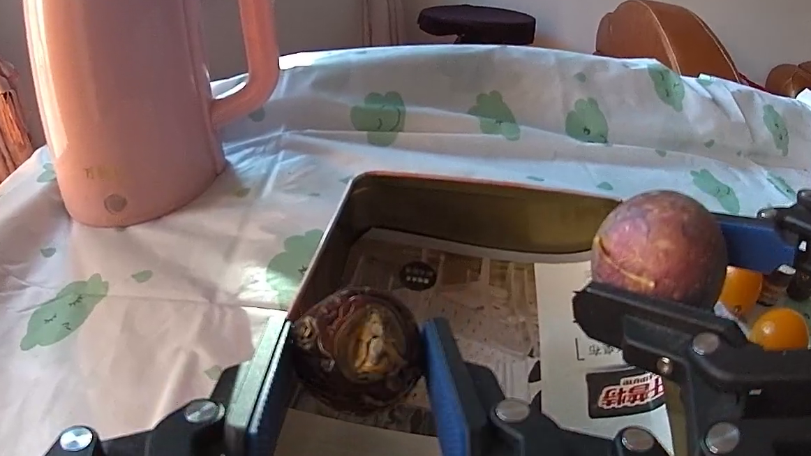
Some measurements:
Operator: width of the small dark wrinkled fruit at (359, 350)?
Robot: The small dark wrinkled fruit at (359, 350): about 33 millimetres.
Operator: Which is closest to the camera between the small dark wrinkled fruit at (359, 350) and the metal tin at (467, 191)?
Robot: The small dark wrinkled fruit is nearer.
Operator: i need the depth for the pink kettle at (139, 59)
Robot: About 235 millimetres.
